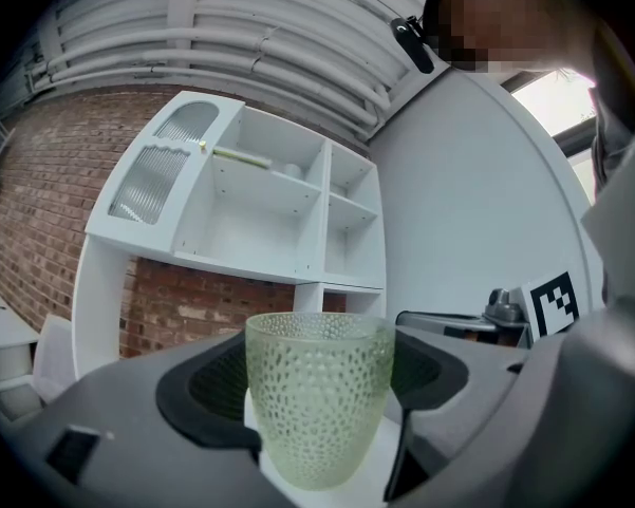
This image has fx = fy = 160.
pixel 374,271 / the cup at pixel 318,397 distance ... 62.3 centimetres
